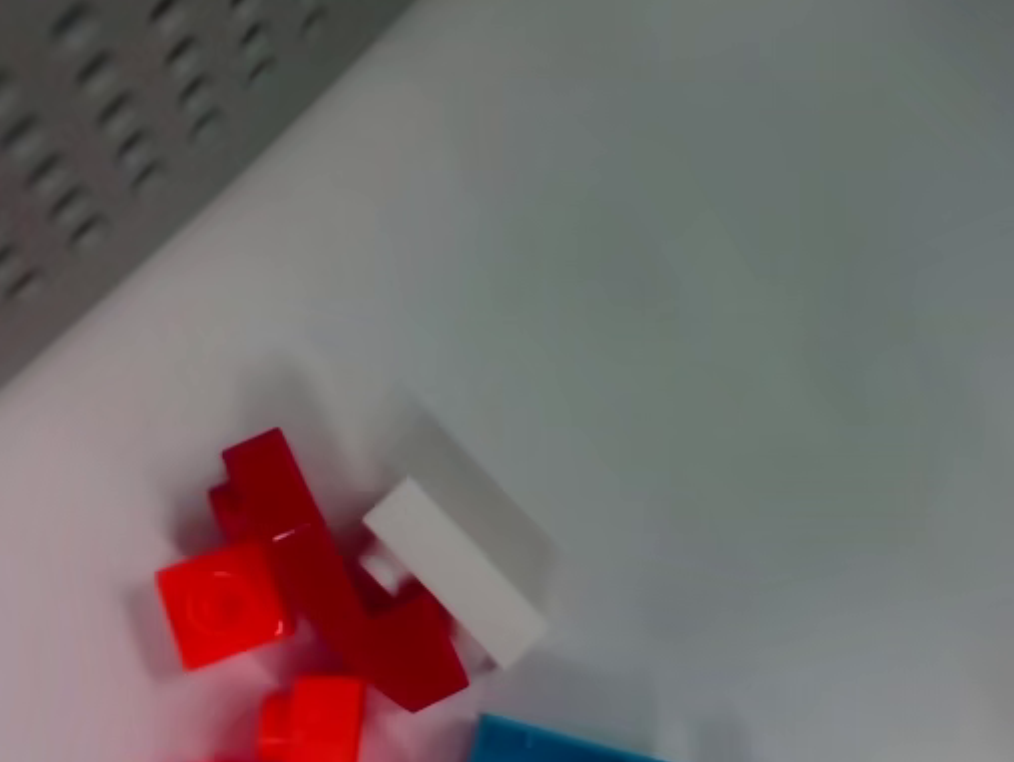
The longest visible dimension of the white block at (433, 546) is 3.1 centimeters.
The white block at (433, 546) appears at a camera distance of 18.2 centimeters.
